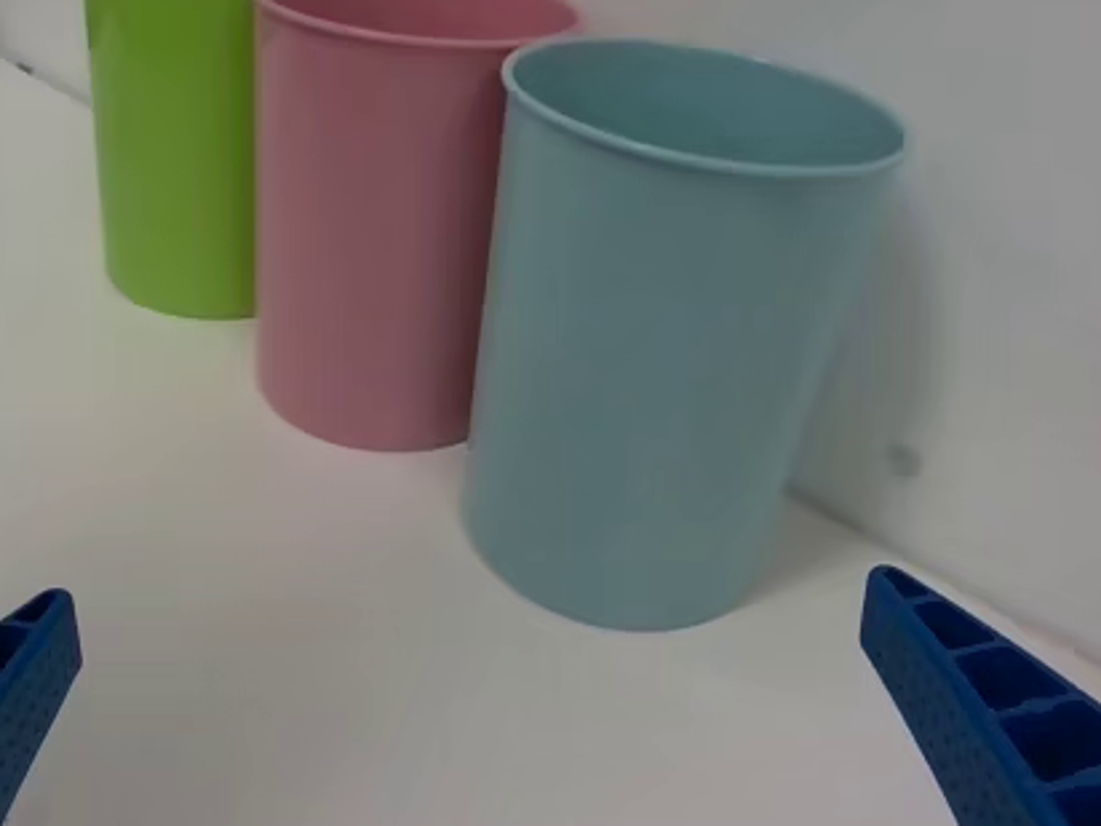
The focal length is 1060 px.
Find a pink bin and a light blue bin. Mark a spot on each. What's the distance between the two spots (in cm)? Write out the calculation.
Pink bin: at (380, 124), depth ≈ 46.5 cm
Light blue bin: at (664, 295), depth ≈ 38.2 cm
Offset in the image plane ≈ 13.4 cm
Depth offset = 46.5 - 38.2 = 8.3 cm
Total distance = sqrt(offset in the image plane^2 + depth offset^2) = sqrt(13.4^2 + 8.3^2) = 15.8 cm
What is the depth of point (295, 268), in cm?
52.4
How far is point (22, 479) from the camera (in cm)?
50.6
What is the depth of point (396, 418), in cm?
54.8
